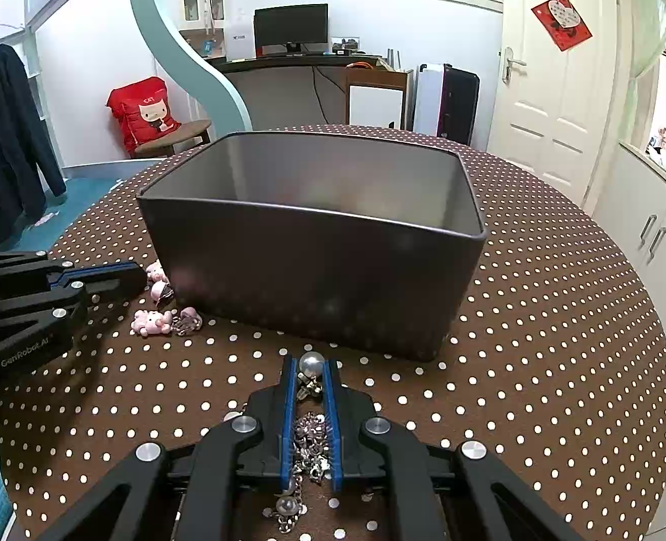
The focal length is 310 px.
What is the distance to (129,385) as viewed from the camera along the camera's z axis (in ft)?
0.384

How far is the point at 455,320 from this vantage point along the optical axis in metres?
0.156

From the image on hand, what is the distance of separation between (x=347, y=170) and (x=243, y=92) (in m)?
2.434

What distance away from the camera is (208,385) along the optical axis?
0.405 feet

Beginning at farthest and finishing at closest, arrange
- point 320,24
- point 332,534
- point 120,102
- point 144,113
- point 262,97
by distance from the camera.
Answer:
point 262,97
point 320,24
point 144,113
point 120,102
point 332,534

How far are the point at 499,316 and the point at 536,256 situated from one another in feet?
0.278

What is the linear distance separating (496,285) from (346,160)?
4.73 inches

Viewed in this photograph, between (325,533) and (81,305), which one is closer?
(325,533)

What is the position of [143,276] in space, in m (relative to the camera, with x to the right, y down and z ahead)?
(-0.112, 0.002, 0.161)

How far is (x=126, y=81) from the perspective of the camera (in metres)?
1.302

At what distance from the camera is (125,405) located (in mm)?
109

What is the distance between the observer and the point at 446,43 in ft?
4.857

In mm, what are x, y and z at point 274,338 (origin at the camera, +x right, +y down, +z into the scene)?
(-28, 32, 146)

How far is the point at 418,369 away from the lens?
134 millimetres

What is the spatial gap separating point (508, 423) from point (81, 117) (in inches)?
75.91

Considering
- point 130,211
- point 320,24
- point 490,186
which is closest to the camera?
point 130,211

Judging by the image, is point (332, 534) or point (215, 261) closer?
point (332, 534)

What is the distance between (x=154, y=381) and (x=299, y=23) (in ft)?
7.291

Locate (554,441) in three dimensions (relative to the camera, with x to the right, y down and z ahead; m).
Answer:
(0.104, 0.075, 0.099)

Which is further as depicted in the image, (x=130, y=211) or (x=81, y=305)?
(x=130, y=211)

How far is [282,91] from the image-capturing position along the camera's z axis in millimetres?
2020

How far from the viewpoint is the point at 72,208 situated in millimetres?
845

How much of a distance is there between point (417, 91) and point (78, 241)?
164.3 centimetres
